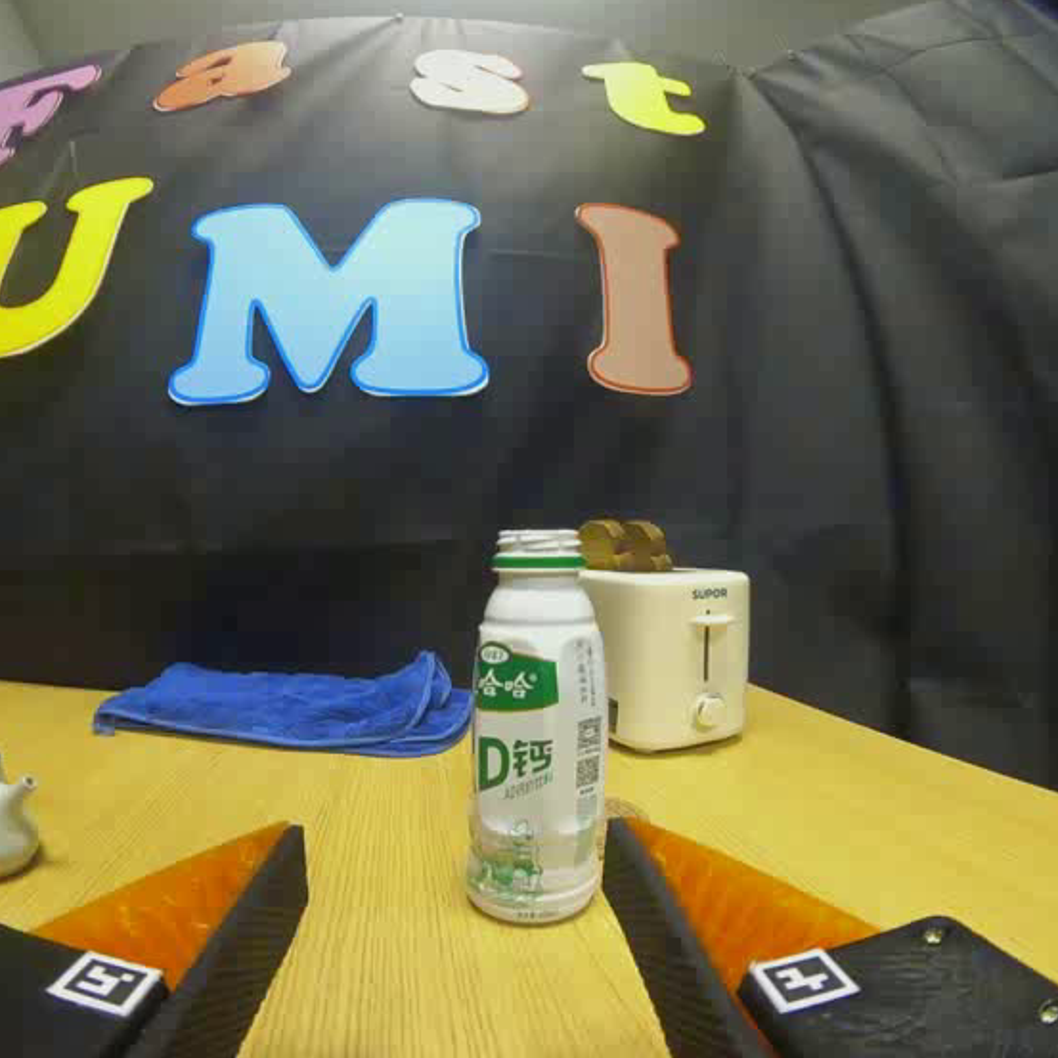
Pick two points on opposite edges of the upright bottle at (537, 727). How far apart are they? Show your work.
Real span ≈ 5.8 cm
Edge pixels: (471, 725), (607, 730)
Span in the image = √((607 - 471)² + (730 - 725)²) = 136 px
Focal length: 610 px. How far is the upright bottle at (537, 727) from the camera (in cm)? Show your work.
Depth = focal length × real span / span in the image = 610 × 5.8 / 136 = 26.0 cm
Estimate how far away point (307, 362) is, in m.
0.623
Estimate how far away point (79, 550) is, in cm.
61.2
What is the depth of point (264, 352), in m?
0.617
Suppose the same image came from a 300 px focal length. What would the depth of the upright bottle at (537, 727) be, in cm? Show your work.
Depth = focal length × real span / span in the image = 300 × 5.8 / 136 = 12.8 cm
